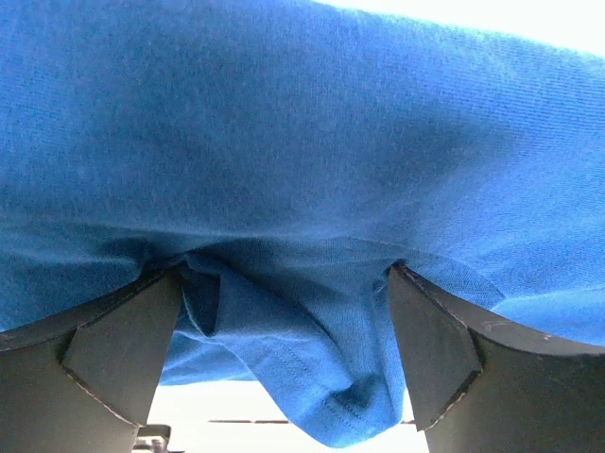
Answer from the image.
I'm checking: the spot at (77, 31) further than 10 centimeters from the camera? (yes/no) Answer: no
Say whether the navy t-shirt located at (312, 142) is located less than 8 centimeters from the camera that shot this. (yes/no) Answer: no
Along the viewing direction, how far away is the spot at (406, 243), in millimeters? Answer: 131
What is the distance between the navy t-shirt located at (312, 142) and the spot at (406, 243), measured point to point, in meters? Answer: 0.056
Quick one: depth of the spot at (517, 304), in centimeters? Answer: 16.9
